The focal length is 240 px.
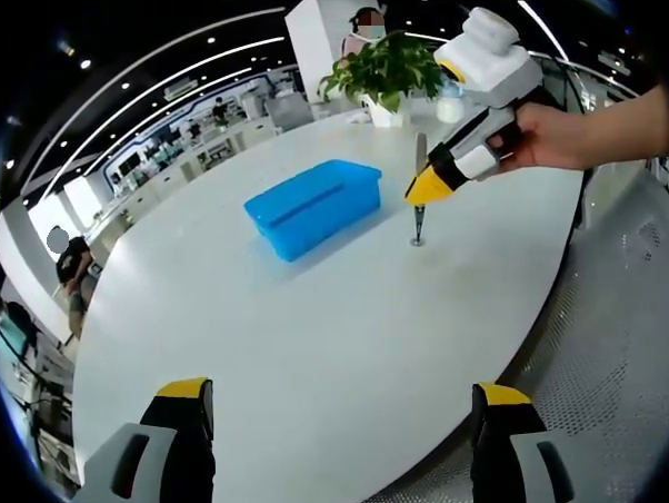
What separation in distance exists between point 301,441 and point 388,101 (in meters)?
0.748

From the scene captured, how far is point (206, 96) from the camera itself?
347.0 cm

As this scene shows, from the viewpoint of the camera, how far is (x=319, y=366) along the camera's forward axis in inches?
6.99

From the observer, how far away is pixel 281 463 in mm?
119

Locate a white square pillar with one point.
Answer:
(329,38)

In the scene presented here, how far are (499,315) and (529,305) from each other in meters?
0.037

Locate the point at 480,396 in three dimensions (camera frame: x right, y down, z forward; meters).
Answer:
(0.065, 0.064, 0.075)

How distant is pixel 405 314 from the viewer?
19.4cm

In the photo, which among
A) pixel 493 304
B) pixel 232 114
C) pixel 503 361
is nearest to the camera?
pixel 503 361

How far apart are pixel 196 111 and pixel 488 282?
5.319 meters

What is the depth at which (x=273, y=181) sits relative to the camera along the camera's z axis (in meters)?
0.516

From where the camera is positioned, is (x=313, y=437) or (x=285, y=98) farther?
(x=285, y=98)

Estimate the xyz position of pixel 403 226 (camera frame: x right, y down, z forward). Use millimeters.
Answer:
(86, -32, 283)

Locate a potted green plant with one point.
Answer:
(387, 69)

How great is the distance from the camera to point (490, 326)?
160 mm

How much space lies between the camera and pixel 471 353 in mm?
150

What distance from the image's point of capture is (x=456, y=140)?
17.9 cm

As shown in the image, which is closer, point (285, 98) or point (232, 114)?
point (285, 98)

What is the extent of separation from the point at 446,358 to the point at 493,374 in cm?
4.3
